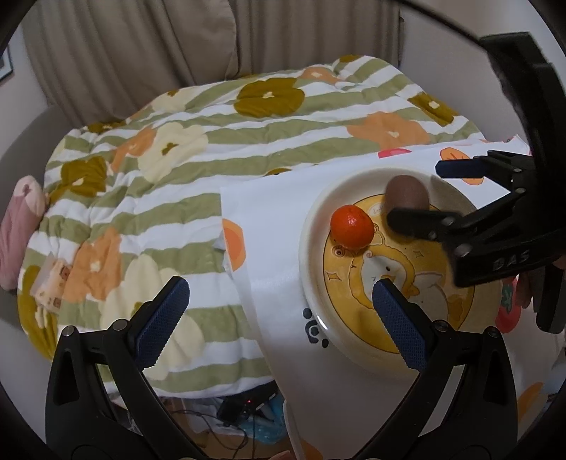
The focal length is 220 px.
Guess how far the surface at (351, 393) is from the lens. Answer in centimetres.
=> 11.6 cm, roughly.
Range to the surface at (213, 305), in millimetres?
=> Estimated at 374 mm.
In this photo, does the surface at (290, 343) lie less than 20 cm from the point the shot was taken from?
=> yes
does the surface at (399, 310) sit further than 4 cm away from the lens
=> yes
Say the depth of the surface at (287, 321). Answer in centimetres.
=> About 15.7 cm.
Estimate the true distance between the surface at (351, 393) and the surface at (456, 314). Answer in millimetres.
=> I get 113 mm.
